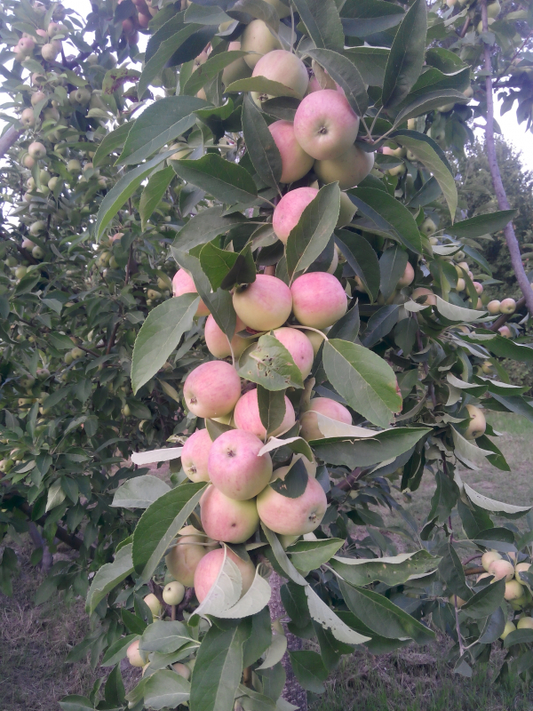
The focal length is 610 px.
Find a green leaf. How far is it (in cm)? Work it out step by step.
Pixel: (161, 336)
Opposite edges: (131, 387), (188, 293)
Size in pixels = √((188 − 131)² + (387 − 293)²) = 110 px
True size ≈ 9.8 cm
Depth = focal length × true size ÷ size in pixels = 610 × 9.8 ÷ 110 = 54.3 cm
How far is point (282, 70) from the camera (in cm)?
58.1
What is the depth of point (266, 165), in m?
0.585
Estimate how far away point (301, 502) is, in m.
0.488
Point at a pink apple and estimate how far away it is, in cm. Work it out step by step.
Pixel: (239, 465)
Opposite edges: (228, 430), (249, 498)
Size in pixels = √((249 − 228)² + (498 − 430)²) = 71 px
True size ≈ 5.6 cm
Depth = focal length × true size ÷ size in pixels = 610 × 5.6 ÷ 71 = 48.1 cm
